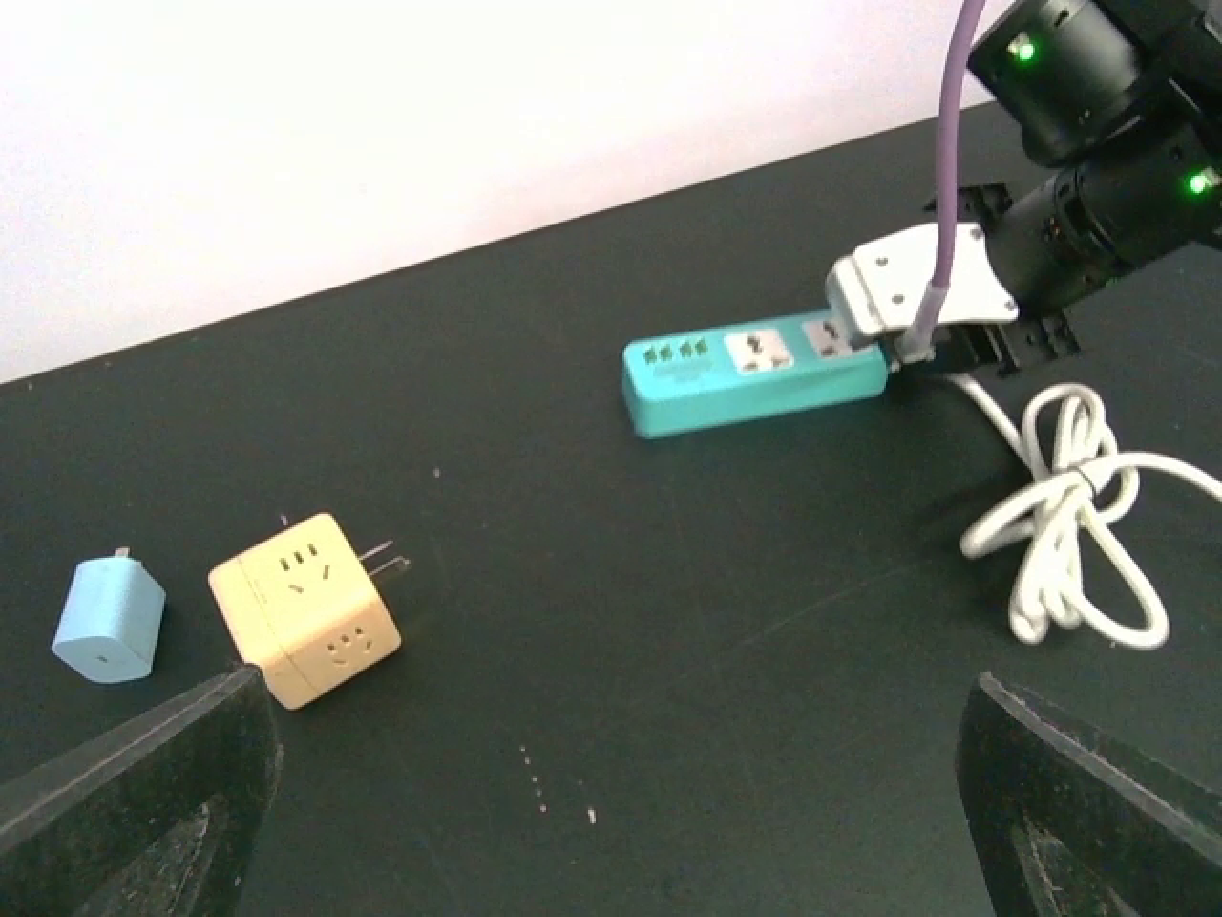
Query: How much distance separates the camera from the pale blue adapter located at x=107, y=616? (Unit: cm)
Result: The camera is 32.5 cm from the pale blue adapter located at x=107, y=616.
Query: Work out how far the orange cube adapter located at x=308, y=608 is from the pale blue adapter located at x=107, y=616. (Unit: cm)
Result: Looks like 9.6 cm.
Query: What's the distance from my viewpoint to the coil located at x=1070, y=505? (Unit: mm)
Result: I'd estimate 358 mm.
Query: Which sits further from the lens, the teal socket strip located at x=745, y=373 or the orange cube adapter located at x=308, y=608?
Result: The teal socket strip is the more distant one.
